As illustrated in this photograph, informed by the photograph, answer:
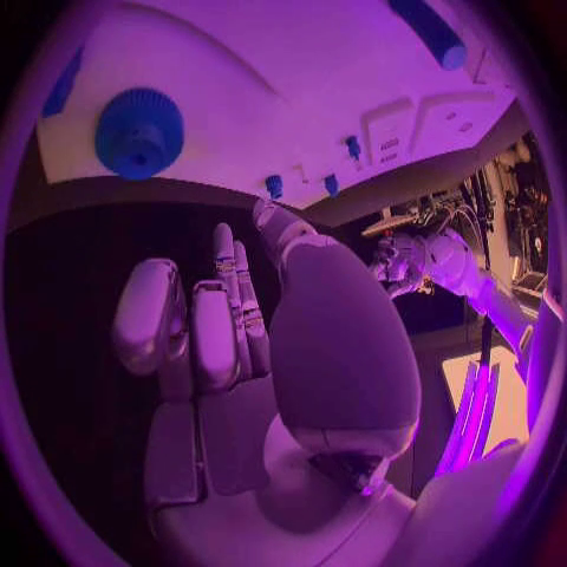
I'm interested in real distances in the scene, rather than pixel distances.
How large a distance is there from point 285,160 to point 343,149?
0.07m

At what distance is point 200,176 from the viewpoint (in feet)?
0.47

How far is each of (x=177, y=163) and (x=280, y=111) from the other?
0.10 metres

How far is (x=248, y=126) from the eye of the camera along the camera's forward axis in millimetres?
105

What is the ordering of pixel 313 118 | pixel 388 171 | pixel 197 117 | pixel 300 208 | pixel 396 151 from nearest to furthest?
pixel 197 117 < pixel 313 118 < pixel 396 151 < pixel 388 171 < pixel 300 208

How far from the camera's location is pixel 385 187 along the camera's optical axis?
0.31 metres

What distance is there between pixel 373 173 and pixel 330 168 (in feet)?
0.35

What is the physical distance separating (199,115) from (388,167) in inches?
11.08

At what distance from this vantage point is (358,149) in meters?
0.14

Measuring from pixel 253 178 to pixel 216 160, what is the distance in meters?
0.06

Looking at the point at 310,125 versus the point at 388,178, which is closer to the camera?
the point at 310,125

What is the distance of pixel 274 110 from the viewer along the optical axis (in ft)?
0.31

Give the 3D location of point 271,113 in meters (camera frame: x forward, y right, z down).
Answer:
(0.097, -0.006, -0.106)

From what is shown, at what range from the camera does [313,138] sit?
136mm

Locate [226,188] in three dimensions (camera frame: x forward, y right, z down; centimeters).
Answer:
(18.8, -6.9, -9.9)

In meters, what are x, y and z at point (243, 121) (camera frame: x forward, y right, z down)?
(0.098, -0.027, -0.101)

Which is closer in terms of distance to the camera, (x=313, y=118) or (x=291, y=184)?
(x=313, y=118)

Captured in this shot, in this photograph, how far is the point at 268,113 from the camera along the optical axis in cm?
9.7

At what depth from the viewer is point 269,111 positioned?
0.10 metres

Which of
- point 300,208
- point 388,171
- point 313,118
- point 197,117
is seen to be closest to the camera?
point 197,117

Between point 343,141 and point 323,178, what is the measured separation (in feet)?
0.28

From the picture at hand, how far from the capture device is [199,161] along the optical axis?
122 mm

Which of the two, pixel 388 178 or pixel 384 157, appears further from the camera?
pixel 388 178
